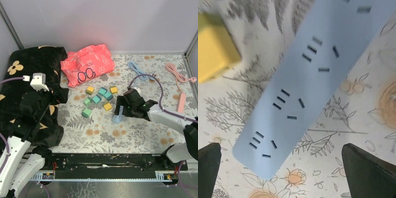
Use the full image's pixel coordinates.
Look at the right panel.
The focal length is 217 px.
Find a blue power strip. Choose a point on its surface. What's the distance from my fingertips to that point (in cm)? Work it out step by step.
Where the fingertips would meet: at (281, 148), depth ≈ 14.9 cm
Blue power strip: at (308, 84), depth ≈ 15.2 cm
Forward = object depth - fingertip depth = 15.2 - 14.9 = 0.3 cm
Right of the fingertips ≈ 1.9 cm
Down from the fingertips ≈ -4.4 cm
Total distance = sqrt(forward^2 + right^2 + down^2) = sqrt(0.3^2 + 1.9^2 + (-4.4)^2) = 4.8 cm
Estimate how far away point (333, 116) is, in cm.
18.2
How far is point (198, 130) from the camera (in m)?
0.23
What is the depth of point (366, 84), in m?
0.17
